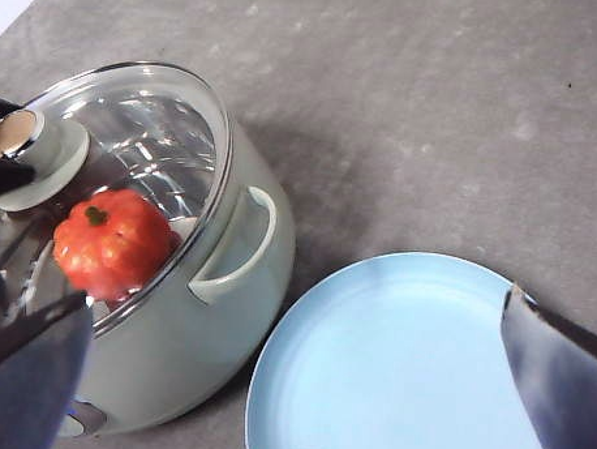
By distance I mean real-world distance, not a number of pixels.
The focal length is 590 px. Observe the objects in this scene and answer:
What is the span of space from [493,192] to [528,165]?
0.112 ft

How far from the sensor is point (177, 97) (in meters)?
0.420

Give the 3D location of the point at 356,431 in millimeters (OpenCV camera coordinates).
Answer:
(36, 128, 372)

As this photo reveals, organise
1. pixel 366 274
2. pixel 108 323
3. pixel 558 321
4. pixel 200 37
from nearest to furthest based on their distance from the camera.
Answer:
1. pixel 558 321
2. pixel 108 323
3. pixel 366 274
4. pixel 200 37

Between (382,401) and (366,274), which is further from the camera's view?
(366,274)

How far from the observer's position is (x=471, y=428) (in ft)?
1.150

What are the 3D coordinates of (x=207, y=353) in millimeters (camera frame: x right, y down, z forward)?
(-55, 78, 365)

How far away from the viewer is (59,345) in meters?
0.110

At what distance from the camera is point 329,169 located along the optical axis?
0.498 metres

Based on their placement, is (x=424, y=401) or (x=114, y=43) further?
(x=114, y=43)

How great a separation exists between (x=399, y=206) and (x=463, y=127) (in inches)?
3.50

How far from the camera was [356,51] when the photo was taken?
57.0 cm

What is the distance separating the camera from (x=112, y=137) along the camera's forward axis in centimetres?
46.5

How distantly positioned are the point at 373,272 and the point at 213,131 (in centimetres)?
14.5

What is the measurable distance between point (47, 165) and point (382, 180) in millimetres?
251

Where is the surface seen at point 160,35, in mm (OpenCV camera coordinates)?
(-168, -230, 707)

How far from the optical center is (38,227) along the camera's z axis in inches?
18.18

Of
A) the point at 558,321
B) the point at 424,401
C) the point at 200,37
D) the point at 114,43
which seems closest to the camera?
the point at 558,321

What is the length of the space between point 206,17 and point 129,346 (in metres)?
0.486

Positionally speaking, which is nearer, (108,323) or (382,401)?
(108,323)

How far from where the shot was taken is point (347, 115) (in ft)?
1.729

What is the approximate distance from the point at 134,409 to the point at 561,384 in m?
0.308

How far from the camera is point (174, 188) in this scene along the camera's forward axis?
18.95 inches
